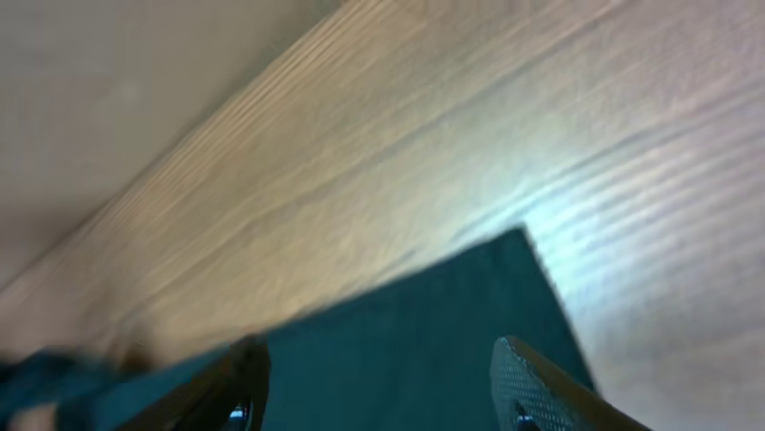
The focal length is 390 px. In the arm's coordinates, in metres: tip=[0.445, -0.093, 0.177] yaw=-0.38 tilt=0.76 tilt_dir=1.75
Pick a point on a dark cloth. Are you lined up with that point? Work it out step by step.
Dark cloth: pixel (380, 360)
Where the gripper would land if lowered vertically: (505, 317)
Gap right in the picture: about -0.094 m
Gap up in the picture: about -0.035 m
Picture right, in the arm's axes = (cos(yaw), sin(yaw)) = (cos(-0.38), sin(-0.38)) = (0.929, -0.371)
Picture up, in the arm's axes = (-sin(yaw), cos(yaw)) = (0.371, 0.929)
Move = gap right * picture right + gap up * picture up = -0.094 * (0.929, -0.371) + (-0.035) * (0.371, 0.929) = (-0.100, 0.002) m
Target = tip + move = (0.445, -0.093) + (-0.100, 0.002) = (0.345, -0.091) m
Distance to move = sqrt((-0.100)^2 + 0.002^2) = 0.100 m
Lined up (within 0.02 m)? 0.100 >= 0.02, so no
